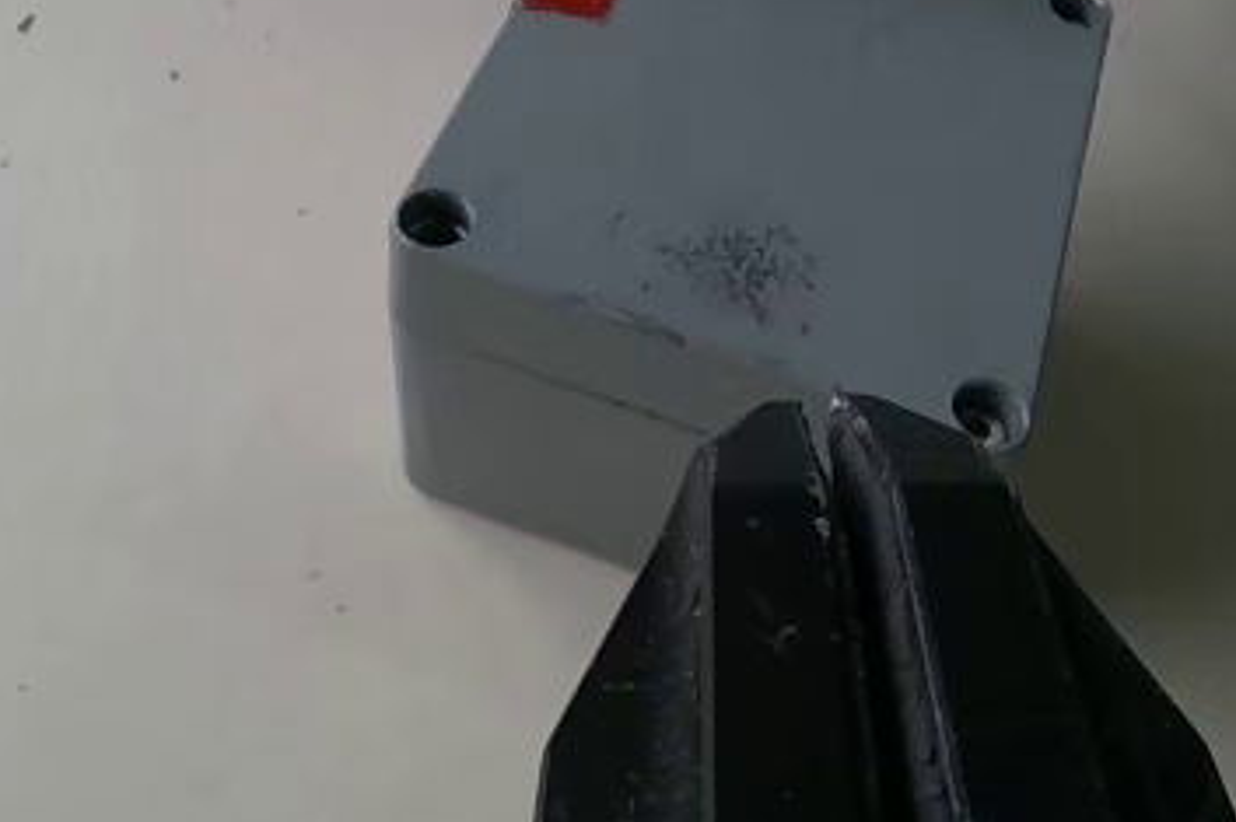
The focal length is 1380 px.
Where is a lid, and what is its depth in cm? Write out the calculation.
Pixel: (761, 180)
Endpoints: (482, 73), (1060, 265)
Size in the image = √((1060 - 482)² + (265 - 73)²) = 609 px
Actual size ≈ 7.1 cm
Depth = focal length · actual size / size in the image = 1380 · 7.1 / 609 = 16.1 cm
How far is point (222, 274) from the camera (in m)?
0.210
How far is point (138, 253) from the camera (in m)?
0.209
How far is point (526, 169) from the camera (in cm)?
15.6
